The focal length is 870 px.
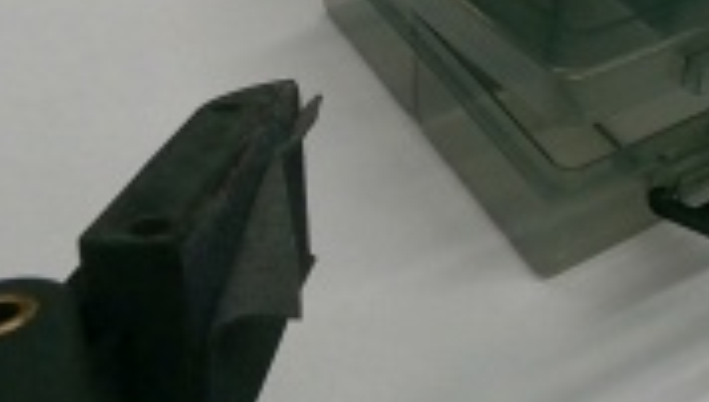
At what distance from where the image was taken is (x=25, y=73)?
26.7cm

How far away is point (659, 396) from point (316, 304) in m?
0.08

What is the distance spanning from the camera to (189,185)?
0.260 ft

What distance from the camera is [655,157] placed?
188mm

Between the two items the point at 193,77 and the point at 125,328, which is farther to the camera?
the point at 193,77

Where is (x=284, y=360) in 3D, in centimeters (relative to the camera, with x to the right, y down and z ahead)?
(-1.4, 3.5, 20.1)

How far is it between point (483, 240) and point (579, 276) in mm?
26

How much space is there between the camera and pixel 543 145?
0.18 meters

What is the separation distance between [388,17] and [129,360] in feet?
0.55

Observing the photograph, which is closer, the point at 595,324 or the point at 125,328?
the point at 125,328

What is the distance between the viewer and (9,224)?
0.751ft

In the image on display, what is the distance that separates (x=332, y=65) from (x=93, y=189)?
7.7cm

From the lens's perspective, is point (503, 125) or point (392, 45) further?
point (392, 45)

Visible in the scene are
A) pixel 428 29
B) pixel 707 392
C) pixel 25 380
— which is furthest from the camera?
pixel 428 29

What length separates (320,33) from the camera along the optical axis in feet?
0.91

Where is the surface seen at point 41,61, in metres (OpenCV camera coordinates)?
(-0.092, -0.042, 0.270)

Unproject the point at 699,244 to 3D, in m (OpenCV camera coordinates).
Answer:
(0.089, 0.012, 0.216)

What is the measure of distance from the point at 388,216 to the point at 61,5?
0.449 ft

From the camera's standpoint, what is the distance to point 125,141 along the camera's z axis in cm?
24.7

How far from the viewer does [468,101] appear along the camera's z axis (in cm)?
20.4

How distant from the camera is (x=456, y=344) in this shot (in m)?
0.20

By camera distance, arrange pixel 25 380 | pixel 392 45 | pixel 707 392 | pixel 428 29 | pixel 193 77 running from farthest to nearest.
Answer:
pixel 193 77, pixel 392 45, pixel 428 29, pixel 707 392, pixel 25 380

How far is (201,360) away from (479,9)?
5.26 inches
